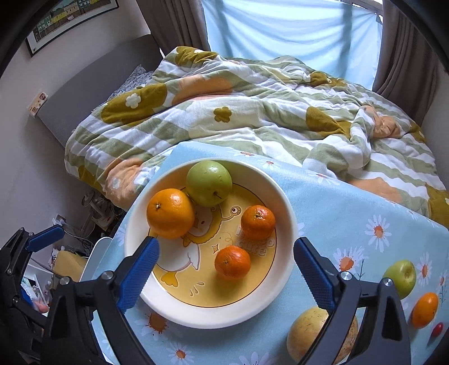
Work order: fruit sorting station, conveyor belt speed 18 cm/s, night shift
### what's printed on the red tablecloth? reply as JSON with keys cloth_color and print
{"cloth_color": "light blue, not red", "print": "daisies"}

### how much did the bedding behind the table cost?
I can't tell the bedding's price from a photo.

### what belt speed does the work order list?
The work order lists a belt speed of 18 cm/s.

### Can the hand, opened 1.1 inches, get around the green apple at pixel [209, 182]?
nope

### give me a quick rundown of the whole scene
A bowl holding a few round green and orange fruits sits on a daisy-print cloth, with more fruit-like items loose on the right. Behind it is a bed with a green, white and orange patterned cover, near a curtained window. Black gripper parts show at the bottom left and bottom right.

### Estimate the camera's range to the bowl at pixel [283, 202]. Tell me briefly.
The depth is 7.0 inches.

